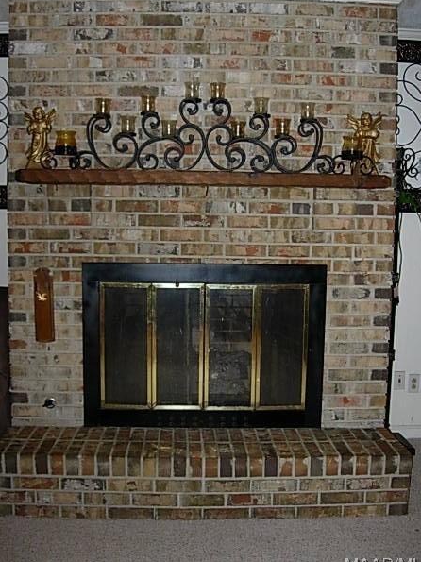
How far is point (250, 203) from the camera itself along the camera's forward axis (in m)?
2.92

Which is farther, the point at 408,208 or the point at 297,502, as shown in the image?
the point at 408,208

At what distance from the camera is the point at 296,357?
3029 mm

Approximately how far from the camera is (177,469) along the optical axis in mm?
2689

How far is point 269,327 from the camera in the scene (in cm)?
301

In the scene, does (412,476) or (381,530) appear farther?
(412,476)

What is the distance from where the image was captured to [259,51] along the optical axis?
112 inches

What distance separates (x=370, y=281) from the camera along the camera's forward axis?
2984 mm

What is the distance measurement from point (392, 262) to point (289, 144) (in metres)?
0.77

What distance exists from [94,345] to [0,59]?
1.73m

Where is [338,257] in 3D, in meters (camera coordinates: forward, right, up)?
(2.97, 0.63, 0.12)

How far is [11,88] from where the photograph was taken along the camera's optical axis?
2.85 metres

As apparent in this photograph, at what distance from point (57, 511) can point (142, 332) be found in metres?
0.90

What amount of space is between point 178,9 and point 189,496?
2.23 metres

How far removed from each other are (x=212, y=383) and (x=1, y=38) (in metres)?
2.24

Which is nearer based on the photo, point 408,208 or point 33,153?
point 33,153

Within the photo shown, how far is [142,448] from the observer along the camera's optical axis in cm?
276

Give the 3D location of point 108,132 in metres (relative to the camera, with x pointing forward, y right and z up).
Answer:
(2.87, -0.49, 0.70)

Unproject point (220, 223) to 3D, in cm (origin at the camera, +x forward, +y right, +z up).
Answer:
(292, 5, 28)

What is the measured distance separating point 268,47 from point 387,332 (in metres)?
1.50

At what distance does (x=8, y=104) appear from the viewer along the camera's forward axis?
9.41 feet
